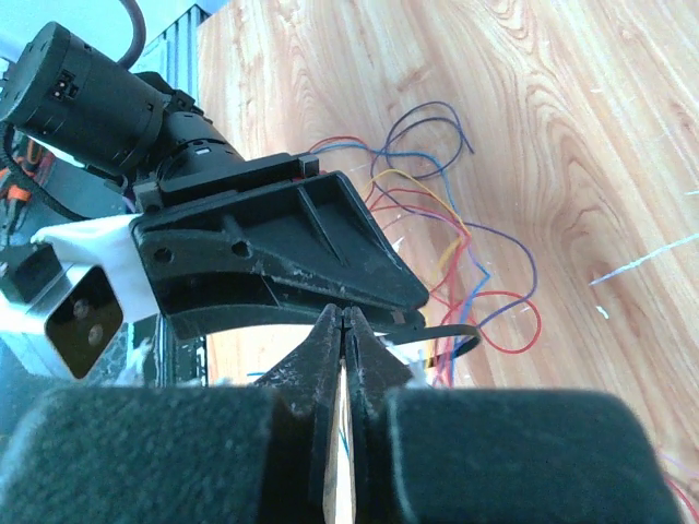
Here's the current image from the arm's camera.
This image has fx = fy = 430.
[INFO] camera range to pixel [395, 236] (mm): 365
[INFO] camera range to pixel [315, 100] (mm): 466
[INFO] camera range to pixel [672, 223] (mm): 265
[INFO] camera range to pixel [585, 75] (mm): 319
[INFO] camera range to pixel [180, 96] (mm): 291
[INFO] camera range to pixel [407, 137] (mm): 388
